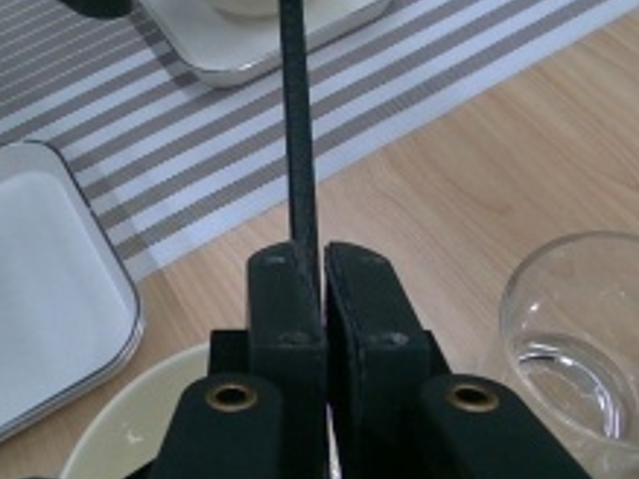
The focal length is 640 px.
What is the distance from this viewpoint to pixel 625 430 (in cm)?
26.8

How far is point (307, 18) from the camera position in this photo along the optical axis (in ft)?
1.322

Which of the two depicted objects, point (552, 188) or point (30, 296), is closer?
point (30, 296)

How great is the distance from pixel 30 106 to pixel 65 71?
3.3 cm

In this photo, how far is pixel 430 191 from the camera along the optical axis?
1.097 ft

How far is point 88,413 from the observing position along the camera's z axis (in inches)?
10.84

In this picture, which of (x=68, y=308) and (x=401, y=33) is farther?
(x=401, y=33)

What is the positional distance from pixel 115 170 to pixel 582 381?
0.839 ft

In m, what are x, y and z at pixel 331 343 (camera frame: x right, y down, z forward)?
(0.002, 0.015, 0.093)

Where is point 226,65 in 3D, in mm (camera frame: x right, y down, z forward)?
(-57, -105, 385)

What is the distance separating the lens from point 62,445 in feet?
0.882

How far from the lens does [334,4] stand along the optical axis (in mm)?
410

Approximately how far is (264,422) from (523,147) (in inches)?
12.20

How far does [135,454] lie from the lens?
20.0 cm

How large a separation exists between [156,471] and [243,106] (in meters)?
0.327

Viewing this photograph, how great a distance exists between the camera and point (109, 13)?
0.513ft

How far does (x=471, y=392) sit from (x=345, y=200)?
0.858 feet

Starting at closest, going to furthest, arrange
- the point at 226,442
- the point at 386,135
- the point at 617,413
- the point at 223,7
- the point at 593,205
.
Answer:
the point at 226,442, the point at 617,413, the point at 593,205, the point at 386,135, the point at 223,7

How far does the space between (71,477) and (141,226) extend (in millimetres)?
168

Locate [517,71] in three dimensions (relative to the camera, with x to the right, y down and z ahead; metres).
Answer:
(0.112, -0.095, 0.376)

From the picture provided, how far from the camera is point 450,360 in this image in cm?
28.6

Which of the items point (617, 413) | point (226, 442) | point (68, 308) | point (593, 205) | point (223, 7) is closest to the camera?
point (226, 442)

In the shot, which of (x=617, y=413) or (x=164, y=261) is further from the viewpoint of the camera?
(x=164, y=261)
